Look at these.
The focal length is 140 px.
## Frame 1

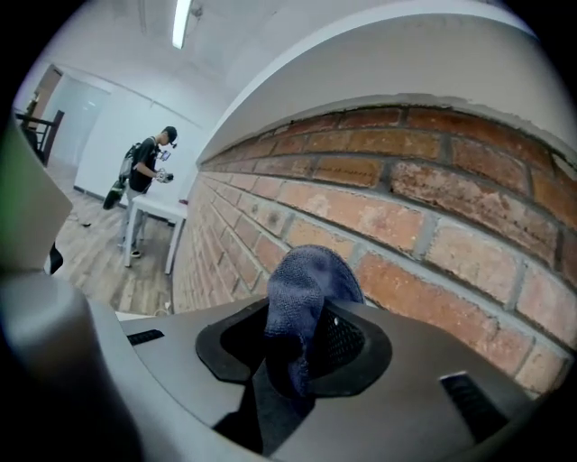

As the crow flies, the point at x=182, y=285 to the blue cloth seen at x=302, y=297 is 0.984 m.
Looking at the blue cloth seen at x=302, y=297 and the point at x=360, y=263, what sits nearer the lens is the blue cloth seen at x=302, y=297.
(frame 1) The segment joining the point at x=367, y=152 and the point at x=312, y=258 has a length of 0.173 m.
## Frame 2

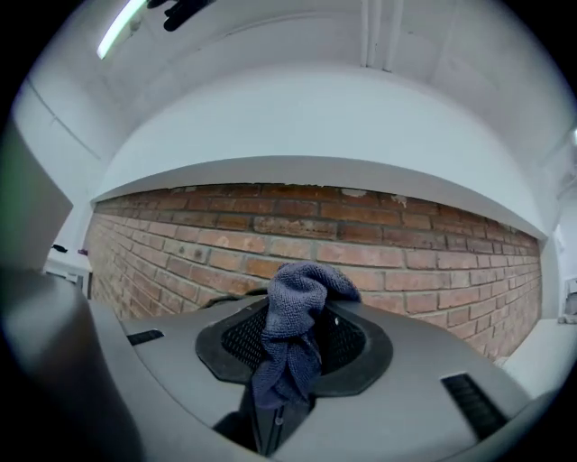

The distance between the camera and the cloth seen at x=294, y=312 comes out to 0.079 m.
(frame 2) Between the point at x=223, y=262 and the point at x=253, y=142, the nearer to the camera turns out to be the point at x=253, y=142.
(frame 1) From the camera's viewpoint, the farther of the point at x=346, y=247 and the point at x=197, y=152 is the point at x=197, y=152.
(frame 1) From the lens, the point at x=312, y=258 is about 0.094 m away.
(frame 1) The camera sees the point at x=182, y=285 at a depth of 0.682 m.
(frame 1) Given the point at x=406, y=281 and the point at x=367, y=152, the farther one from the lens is the point at x=367, y=152.
